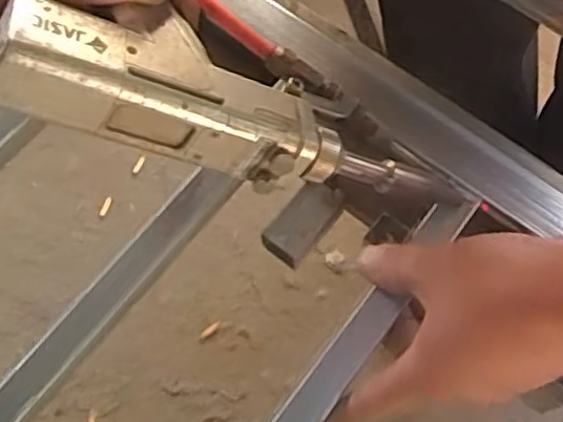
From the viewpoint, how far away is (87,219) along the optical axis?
124.8 cm

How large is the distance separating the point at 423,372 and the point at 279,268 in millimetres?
866

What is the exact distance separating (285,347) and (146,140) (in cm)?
90.1

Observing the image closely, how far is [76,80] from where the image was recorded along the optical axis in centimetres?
27.1

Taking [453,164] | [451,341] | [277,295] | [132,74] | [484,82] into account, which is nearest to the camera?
[132,74]

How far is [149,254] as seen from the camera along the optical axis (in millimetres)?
407

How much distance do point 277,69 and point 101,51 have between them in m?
0.110

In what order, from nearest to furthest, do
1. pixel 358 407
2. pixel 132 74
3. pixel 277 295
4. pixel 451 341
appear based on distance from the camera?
pixel 132 74, pixel 451 341, pixel 358 407, pixel 277 295

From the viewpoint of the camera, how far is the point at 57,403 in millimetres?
1146

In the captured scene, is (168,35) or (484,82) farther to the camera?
(484,82)

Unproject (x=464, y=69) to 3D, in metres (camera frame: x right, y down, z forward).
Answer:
(0.221, -0.170, 0.835)

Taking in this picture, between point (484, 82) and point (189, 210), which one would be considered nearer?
point (189, 210)

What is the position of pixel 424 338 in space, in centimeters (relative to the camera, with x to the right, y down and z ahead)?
(6.7, 5.9, 33.4)

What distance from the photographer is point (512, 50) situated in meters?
0.846

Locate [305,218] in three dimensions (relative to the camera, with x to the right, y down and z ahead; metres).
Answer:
(0.014, 0.004, 0.414)

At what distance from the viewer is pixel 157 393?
1.142m

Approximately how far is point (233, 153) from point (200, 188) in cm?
10.3

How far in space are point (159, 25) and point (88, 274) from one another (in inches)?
38.49

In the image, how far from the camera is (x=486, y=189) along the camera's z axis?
1.302ft

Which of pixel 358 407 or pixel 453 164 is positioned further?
pixel 453 164

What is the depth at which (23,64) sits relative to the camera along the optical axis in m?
0.262

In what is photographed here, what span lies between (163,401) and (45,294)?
0.859 feet

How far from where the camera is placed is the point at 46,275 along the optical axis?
1223 mm
